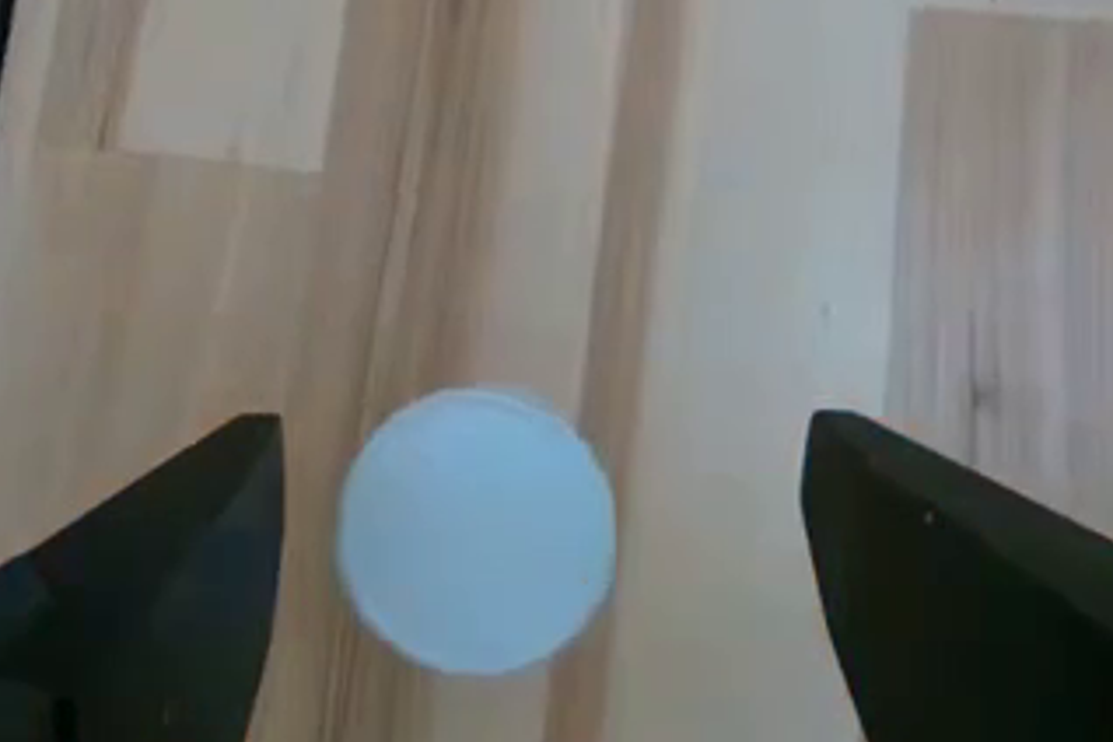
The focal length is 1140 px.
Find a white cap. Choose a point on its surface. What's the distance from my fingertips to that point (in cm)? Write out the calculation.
Where the fingertips would meet: pixel (547, 458), depth ≈ 10.9 cm
White cap: pixel (477, 502), depth ≈ 10.9 cm
Ahead = object depth - fingertip depth = 10.9 - 10.9 = 0.0 cm
Right of the fingertips ≈ -0.7 cm
Down from the fingertips ≈ 0.4 cm
Straight-line distance = √(ahead² + right² + down²) = √(0.0² + (-0.7)² + 0.4²) = 0.8 cm
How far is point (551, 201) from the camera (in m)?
0.176
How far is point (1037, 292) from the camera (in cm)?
16.8
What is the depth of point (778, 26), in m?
0.178
